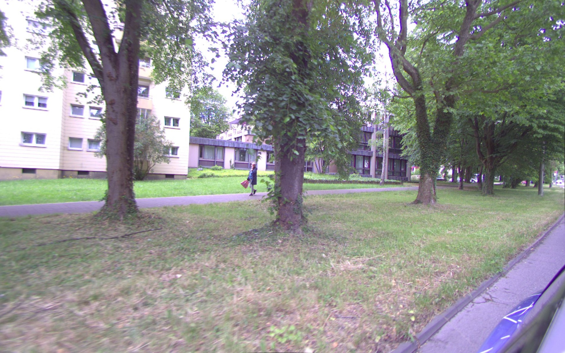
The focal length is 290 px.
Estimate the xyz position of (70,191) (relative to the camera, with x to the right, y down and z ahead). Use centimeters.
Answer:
(-967, 83, 1356)

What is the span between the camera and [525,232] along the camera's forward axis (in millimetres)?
7136

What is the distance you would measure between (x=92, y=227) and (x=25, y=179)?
1847cm

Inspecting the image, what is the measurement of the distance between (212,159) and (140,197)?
21.9 meters

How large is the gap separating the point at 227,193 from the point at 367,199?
7432 mm

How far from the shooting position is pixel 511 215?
33.1ft

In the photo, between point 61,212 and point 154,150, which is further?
point 154,150

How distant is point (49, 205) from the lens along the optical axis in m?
9.51

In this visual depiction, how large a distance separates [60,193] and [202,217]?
8342 millimetres

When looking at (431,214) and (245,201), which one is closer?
(431,214)

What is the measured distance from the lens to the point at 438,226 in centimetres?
793

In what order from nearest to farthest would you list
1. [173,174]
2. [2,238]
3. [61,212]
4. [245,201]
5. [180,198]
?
[2,238] < [61,212] < [245,201] < [180,198] < [173,174]

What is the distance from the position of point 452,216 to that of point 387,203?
12.5 ft

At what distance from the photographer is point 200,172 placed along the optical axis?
3063 cm

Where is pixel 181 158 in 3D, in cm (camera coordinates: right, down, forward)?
(-912, -128, 2746)

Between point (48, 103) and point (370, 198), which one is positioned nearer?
point (370, 198)

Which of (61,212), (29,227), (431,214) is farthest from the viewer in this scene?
(431,214)

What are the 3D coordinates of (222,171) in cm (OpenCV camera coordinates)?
(-608, -18, 3154)

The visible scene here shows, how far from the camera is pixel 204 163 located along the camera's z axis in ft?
111

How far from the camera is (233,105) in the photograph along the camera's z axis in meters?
4.86

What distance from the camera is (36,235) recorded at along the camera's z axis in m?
5.67

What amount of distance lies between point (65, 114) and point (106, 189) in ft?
69.3

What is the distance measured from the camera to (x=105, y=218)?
689cm
